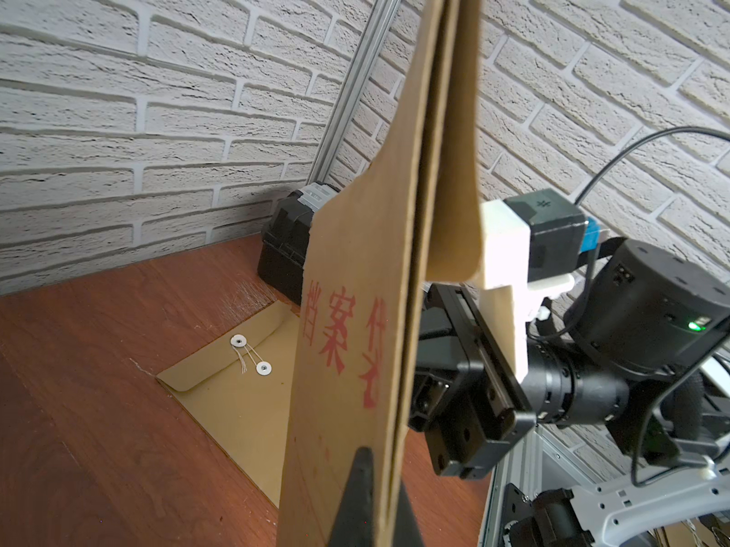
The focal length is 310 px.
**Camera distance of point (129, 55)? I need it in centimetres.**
38.7 centimetres.

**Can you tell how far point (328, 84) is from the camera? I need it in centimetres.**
67.3 centimetres.

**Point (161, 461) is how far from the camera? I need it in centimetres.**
36.8 centimetres.

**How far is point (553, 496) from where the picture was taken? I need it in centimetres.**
44.2 centimetres.

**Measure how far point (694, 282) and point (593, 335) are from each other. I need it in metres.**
0.058 metres.

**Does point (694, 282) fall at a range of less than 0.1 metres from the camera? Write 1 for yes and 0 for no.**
0

